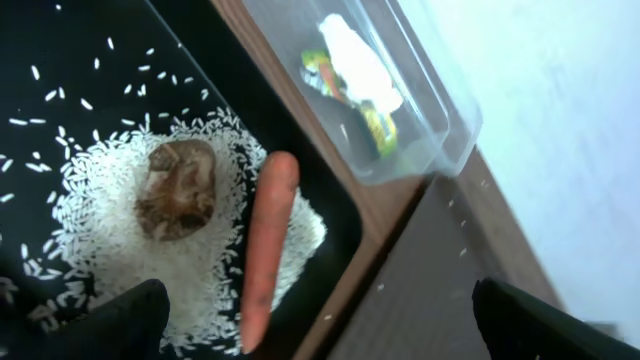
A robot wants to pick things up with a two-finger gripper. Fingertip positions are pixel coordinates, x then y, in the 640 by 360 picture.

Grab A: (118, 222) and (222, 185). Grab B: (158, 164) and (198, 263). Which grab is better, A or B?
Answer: A

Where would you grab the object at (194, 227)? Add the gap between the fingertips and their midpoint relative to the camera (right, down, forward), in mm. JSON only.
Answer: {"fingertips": [[112, 226], [219, 218]], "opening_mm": 60, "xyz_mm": [-89, 24, 191]}

